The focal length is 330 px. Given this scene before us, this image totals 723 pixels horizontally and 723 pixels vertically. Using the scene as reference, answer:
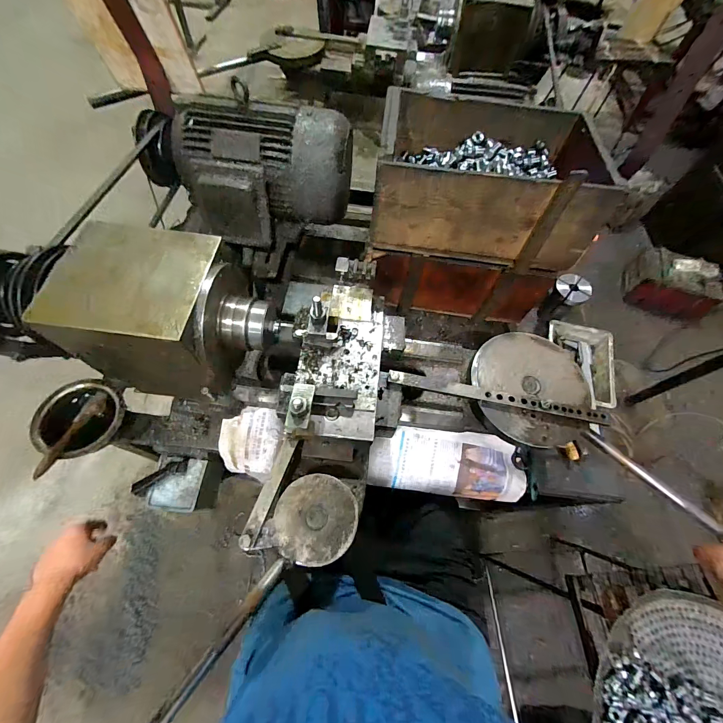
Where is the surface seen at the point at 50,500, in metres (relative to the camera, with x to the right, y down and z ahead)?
(-1.104, 0.493, 1.186)

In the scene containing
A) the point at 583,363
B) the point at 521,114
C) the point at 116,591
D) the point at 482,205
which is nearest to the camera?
the point at 482,205

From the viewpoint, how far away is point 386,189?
0.49m

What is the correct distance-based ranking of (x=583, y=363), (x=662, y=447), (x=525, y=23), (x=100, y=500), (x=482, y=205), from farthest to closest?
1. (x=662, y=447)
2. (x=100, y=500)
3. (x=525, y=23)
4. (x=583, y=363)
5. (x=482, y=205)

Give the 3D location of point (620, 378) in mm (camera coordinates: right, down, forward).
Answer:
(1194, 77, 1542)

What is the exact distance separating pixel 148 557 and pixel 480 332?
129.5 cm

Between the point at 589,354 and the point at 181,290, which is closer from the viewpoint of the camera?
the point at 181,290

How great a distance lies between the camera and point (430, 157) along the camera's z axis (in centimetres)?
62.1

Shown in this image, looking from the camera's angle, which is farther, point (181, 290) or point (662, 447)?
point (662, 447)

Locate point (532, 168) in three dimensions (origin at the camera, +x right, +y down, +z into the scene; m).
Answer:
(0.306, -0.346, 0.600)

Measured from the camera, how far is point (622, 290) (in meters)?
1.83

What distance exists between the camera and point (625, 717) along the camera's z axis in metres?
0.49

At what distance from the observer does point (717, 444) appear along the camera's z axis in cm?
139.5

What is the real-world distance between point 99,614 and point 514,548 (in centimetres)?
137.8

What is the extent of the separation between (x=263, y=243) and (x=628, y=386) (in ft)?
5.38

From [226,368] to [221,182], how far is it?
0.30 m

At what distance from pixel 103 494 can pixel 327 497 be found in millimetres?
1277

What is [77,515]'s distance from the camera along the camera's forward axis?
120.1cm

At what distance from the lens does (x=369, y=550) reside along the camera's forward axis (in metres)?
0.55

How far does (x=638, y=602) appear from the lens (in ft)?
1.90

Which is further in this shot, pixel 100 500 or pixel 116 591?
pixel 100 500

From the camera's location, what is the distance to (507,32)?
903 millimetres

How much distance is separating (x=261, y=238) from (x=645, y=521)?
5.081 feet
